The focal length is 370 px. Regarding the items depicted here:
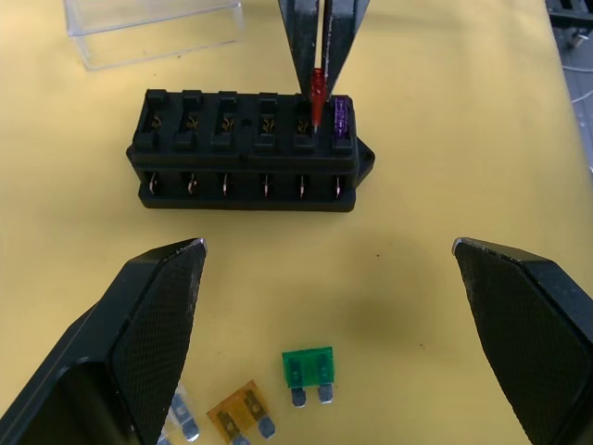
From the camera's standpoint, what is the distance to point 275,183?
145 mm

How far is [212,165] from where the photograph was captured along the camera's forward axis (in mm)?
137

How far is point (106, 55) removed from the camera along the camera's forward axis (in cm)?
18.8

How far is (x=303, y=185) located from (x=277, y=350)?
6.2cm

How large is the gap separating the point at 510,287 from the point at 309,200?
0.09 meters

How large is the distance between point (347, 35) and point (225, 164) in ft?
0.20

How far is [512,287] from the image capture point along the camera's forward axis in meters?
0.07

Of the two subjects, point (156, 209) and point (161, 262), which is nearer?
point (161, 262)

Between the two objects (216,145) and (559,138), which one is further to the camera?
(559,138)

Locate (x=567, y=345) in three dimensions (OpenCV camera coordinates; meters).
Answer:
(0.045, 0.021, 0.060)

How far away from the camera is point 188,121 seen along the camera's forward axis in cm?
14.4

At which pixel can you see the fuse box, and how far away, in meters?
(246,153), 0.135 meters

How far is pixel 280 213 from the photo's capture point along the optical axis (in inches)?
6.05

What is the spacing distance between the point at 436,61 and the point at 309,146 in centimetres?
10.8

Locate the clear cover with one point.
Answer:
(153, 27)

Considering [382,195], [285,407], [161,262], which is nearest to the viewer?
[161,262]

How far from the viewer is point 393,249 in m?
0.15

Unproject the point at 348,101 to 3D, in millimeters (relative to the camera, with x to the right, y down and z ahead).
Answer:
(21, -46, 144)

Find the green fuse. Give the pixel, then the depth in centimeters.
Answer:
(309, 368), 12.2 centimeters

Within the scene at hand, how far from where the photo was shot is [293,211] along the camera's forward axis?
0.15 meters
